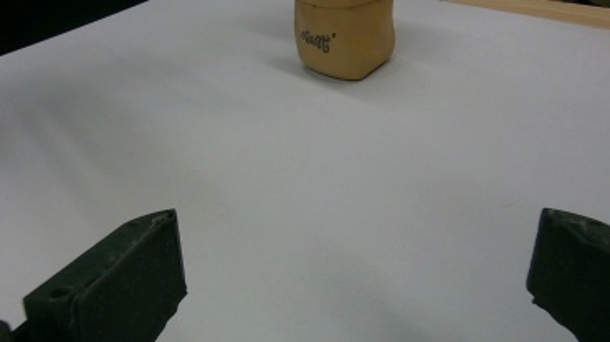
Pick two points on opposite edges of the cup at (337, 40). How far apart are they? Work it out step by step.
Actual size ≈ 7.9 cm
Endpoints: (296, 40), (394, 40)
Size in the image = 394 - 296 = 98 px
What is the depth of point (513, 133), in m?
0.22
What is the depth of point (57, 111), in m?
0.33
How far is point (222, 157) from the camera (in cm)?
24.8
